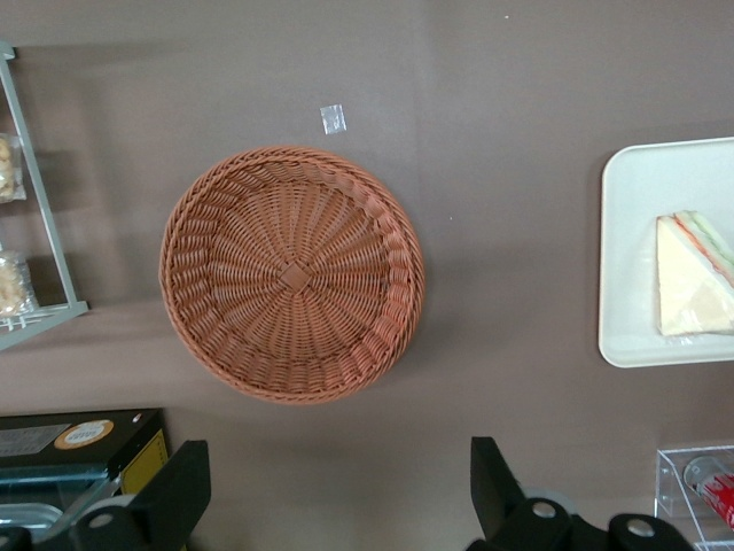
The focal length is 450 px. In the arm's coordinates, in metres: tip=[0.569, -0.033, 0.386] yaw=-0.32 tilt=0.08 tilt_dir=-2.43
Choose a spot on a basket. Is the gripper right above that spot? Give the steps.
Basket: at (294, 278)
Where the gripper would land: (371, 253)
Error right in the picture ≈ -0.092 m
Error up in the picture ≈ -0.031 m
Picture right, in the arm's axes = (cos(yaw), sin(yaw)) = (cos(-0.32), sin(-0.32)) = (0.949, -0.315)
Picture up, in the arm's axes = (-sin(yaw), cos(yaw)) = (0.315, 0.949)
Move = error right * picture right + error up * picture up = -0.092 * (0.949, -0.315) + (-0.031) * (0.315, 0.949) = (-0.097, 0.000) m
Goal = tip + move = (0.569, -0.033) + (-0.097, 0.000) = (0.472, -0.033) m
Length of the move = sqrt((-0.097)^2 + 0.000^2) = 0.097 m
Lined up (within 0.02 m)? 0.097 >= 0.02, so no
